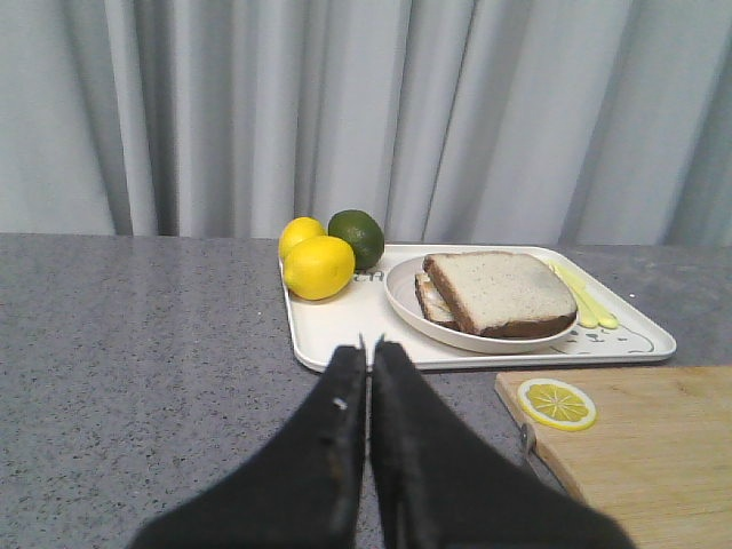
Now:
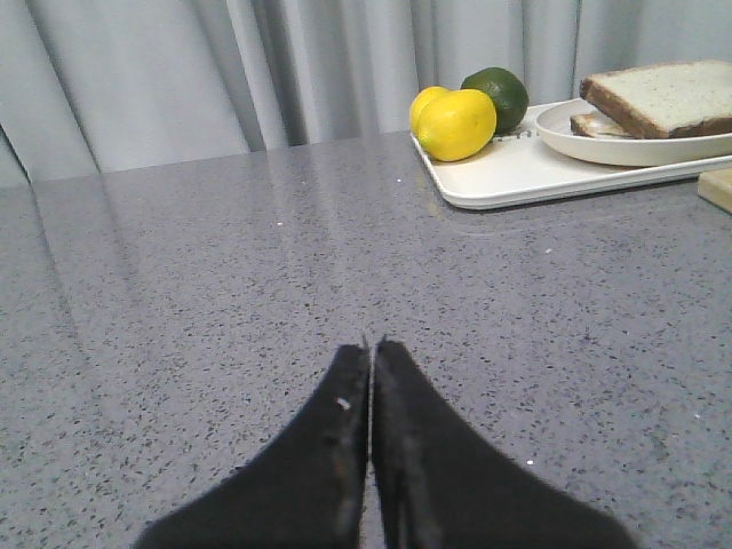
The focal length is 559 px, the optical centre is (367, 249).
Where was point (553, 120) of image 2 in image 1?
[402, 268]
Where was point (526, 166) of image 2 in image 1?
[372, 321]
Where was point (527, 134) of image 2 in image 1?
[380, 276]
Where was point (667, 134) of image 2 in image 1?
[479, 332]
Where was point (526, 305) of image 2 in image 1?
hidden
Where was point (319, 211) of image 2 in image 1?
[177, 342]
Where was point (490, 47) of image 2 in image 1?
[361, 181]
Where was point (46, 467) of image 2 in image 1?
out of view
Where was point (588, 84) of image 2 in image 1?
[430, 261]
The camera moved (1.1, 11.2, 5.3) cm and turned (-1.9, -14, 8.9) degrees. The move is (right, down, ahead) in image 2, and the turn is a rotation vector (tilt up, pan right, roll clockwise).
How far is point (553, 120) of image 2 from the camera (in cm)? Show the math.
In image 1: (402, 268)
Lens distortion: small
With the camera's turn undone = (402, 268) rotated by (1.9, 14, -8.9) degrees = (545, 233)
Shift in y = 233 - 120 = 113 px
Pixels from centre = 233 - 249 = -16 px
Depth = (focal length * move down - pixels from centre * move ahead) / shift = (559 * 11.2 - (-16) * 5.3) / 113 = (6260.8 - (-84.8)) / 113 = 6345.6 / 113 = 56.2 cm
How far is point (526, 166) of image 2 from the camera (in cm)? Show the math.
In image 1: (372, 321)
Lens distortion: small
With the camera's turn undone = (372, 321) rotated by (1.9, 14, -8.9) degrees = (521, 292)
Shift in y = 292 - 166 = 126 px
Pixels from centre = 292 - 249 = 43 px
Depth = (focal length * move down - pixels from centre * move ahead) / shift = (559 * 11.2 - 43 * 5.3) / 126 = (6260.8 - 227.9) / 126 = 6032.9 / 126 = 47.9 cm
